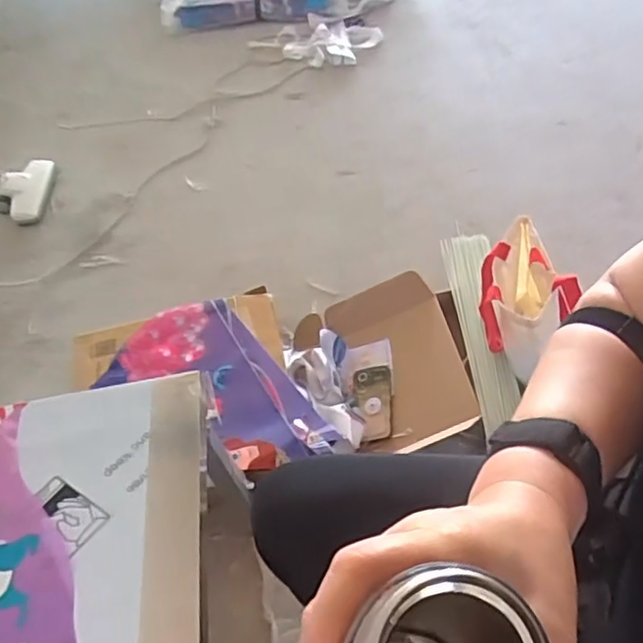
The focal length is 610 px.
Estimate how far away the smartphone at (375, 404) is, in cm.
121.8
